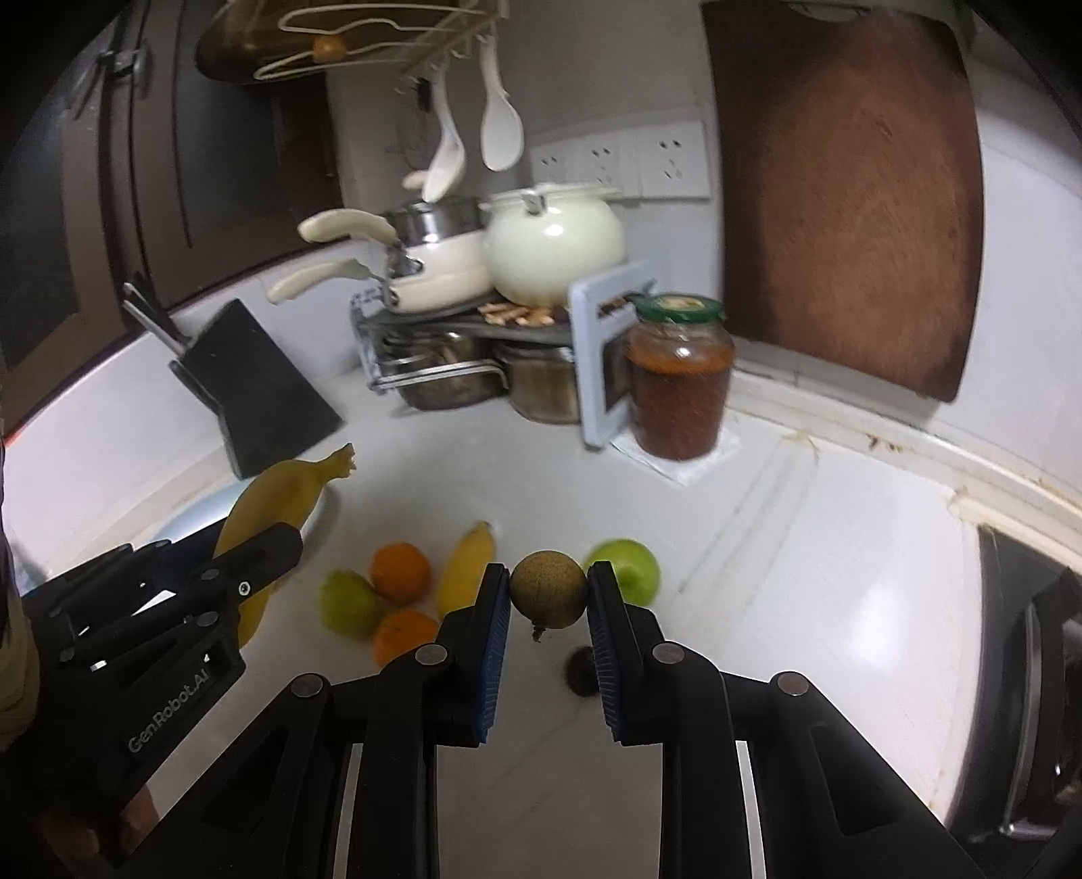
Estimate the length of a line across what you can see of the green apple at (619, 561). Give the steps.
Physical span ≈ 4.7 cm
Edges: (598, 544), (658, 591)
Apparent span = √((658 - 598)² + (591 - 544)²) = 76 px
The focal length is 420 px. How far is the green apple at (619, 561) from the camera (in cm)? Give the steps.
Distance = focal length · physical span / apparent span = 420 · 4.7 / 76 = 26.0 cm
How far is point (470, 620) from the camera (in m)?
0.09
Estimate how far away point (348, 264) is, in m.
0.41
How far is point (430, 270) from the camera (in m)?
0.45
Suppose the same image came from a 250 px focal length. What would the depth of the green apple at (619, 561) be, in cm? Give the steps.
Distance = focal length · physical span / apparent span = 250 · 4.7 / 76 = 15.5 cm
